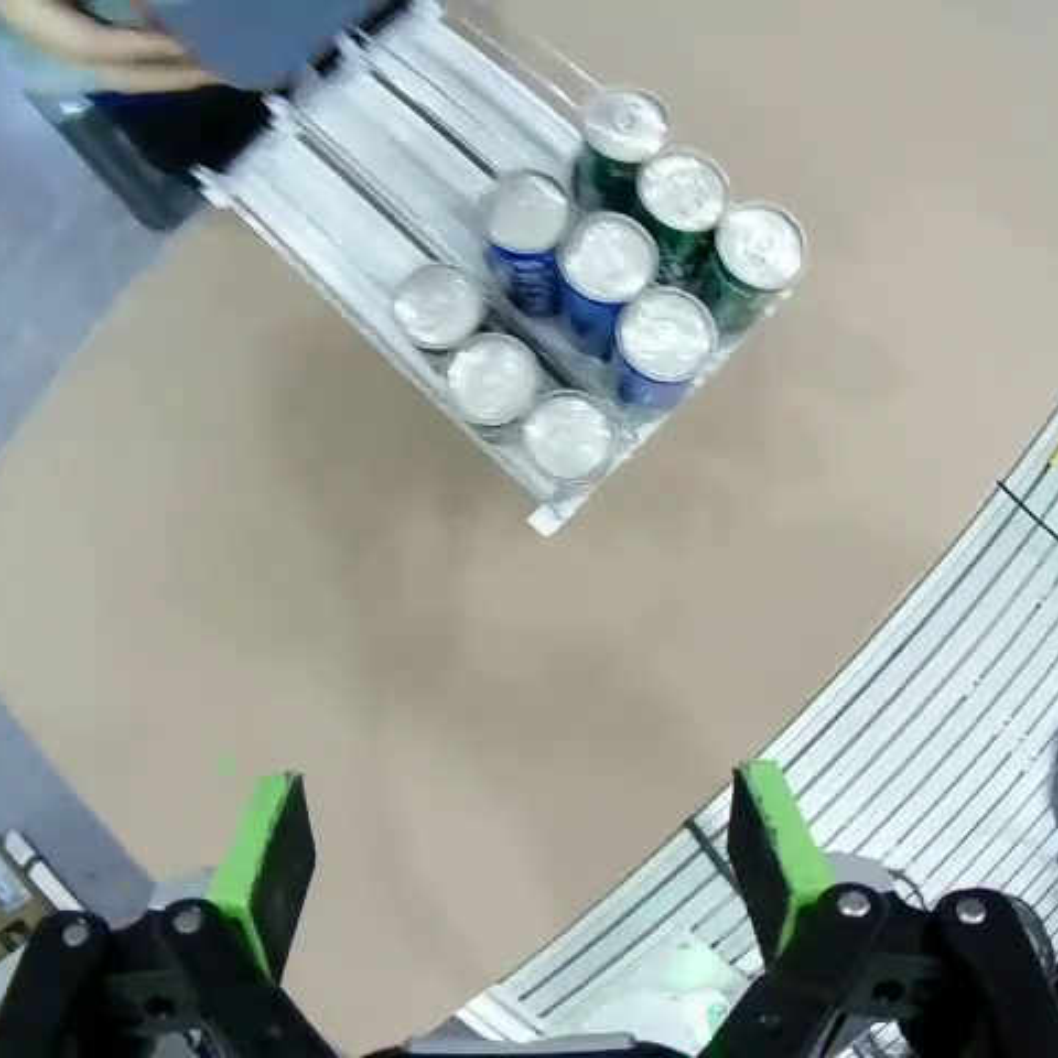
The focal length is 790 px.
width of the blue-and-white can near column 525, row 210?
a: 0.025 metres
b: 0.038 metres
c: 0.058 metres
d: 0.088 metres
b

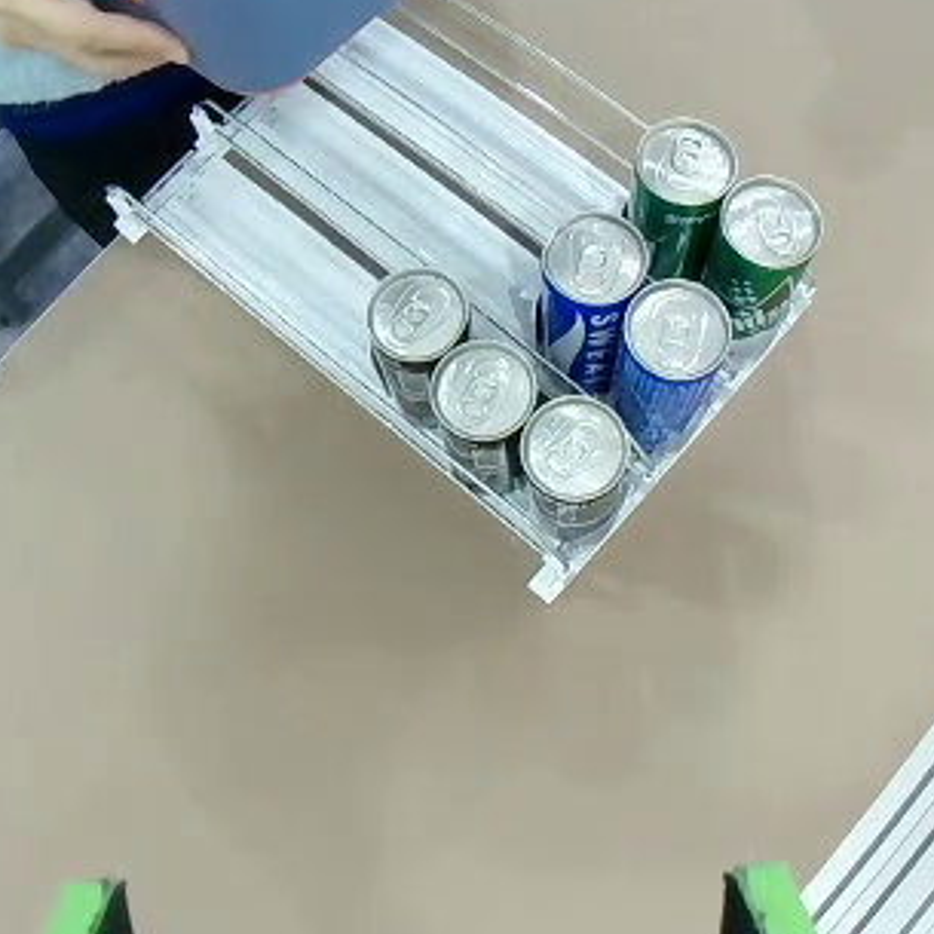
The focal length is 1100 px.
width of the proffered blue-and-white can near column 598, row 252?
a: 0.040 metres
b: 0.064 metres
c: 0.169 metres
d: 0.104 metres
a

